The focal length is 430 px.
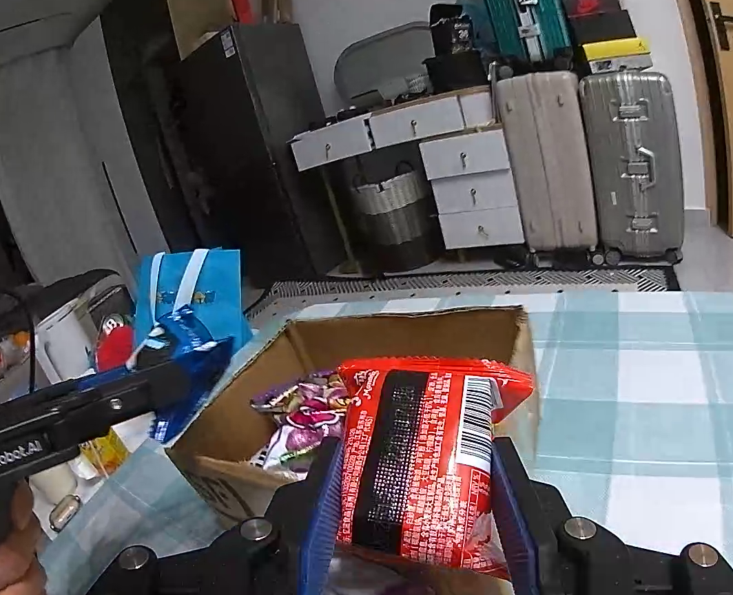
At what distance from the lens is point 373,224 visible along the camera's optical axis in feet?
8.17

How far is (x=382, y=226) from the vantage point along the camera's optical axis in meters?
2.46

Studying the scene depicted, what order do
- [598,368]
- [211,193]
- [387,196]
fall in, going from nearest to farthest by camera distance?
[598,368], [387,196], [211,193]

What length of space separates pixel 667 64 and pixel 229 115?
8.521 feet

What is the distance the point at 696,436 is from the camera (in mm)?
249

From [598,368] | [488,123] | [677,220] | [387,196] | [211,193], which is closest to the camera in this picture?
[598,368]

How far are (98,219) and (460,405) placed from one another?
4.20m

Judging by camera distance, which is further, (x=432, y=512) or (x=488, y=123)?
(x=488, y=123)

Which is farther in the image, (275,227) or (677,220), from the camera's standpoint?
(275,227)

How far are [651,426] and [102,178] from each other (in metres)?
4.29

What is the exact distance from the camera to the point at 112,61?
2.75 metres

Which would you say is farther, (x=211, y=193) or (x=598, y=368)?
(x=211, y=193)

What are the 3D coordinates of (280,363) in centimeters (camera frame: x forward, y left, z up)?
(37.2, 7.8, -5.8)

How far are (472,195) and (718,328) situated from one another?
5.844 feet

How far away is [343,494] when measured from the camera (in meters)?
0.10

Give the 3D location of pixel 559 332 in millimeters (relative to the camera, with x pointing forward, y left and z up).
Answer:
(450, -221, -37)

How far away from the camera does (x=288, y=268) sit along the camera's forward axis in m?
2.89

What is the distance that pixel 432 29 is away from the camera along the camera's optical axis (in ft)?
5.64

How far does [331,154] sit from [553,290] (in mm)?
1429

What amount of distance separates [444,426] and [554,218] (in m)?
1.94

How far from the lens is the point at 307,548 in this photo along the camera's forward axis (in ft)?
0.22

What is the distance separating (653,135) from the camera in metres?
1.33

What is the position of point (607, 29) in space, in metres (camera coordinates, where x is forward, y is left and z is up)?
(1.353, -0.985, 1.223)
